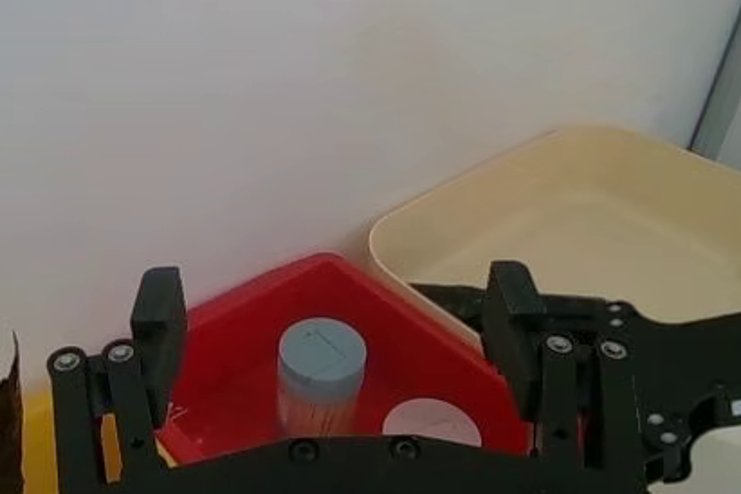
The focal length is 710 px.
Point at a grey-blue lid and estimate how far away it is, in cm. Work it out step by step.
Location: (320, 350)
Opposite edges: (280, 357), (365, 363)
Span in the image = sqrt((365 - 280)^2 + (363 - 357)^2) = 85 px
True span: about 4.8 cm
Depth = focal length * true span / span in the image = 710 * 4.8 / 85 = 40.1 cm
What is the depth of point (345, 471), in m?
0.11
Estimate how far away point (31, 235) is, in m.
0.35
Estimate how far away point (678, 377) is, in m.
0.31
